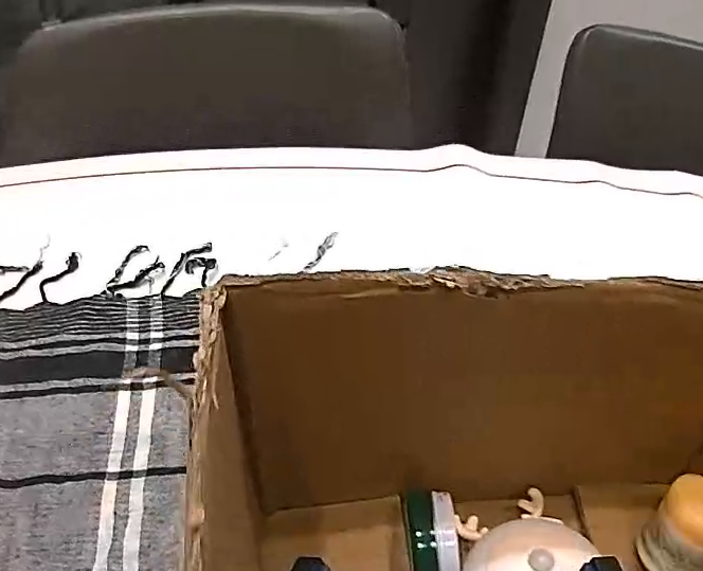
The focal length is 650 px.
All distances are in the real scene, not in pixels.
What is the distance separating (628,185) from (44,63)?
543 millimetres

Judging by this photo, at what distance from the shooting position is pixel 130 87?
55.1 cm

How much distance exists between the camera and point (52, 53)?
528 millimetres

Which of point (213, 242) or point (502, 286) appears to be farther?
point (213, 242)

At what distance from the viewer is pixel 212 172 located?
0.533m

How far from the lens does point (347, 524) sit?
0.289m

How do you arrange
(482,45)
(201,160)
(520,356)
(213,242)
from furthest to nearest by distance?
(482,45) > (201,160) > (213,242) > (520,356)

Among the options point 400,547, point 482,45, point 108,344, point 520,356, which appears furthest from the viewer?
point 482,45

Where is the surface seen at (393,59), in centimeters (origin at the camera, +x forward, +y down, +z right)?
(54.7, -19.8, 3.1)

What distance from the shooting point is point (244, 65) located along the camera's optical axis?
1.813 feet

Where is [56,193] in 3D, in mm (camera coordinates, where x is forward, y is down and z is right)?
(515, -87, -252)

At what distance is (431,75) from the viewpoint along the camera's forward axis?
5.331 ft

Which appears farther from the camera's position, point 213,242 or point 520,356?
point 213,242

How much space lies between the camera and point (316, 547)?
28.2cm

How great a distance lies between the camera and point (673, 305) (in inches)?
8.65

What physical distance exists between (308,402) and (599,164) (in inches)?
17.49

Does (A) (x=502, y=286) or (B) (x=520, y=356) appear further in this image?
(B) (x=520, y=356)

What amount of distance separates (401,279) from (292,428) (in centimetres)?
8.3

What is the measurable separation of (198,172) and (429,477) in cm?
34.9

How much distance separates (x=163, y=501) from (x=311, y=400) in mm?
122

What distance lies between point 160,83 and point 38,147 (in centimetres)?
13.0

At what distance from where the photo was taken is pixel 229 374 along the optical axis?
0.213 m

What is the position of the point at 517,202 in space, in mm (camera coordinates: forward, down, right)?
(517, -70, 132)
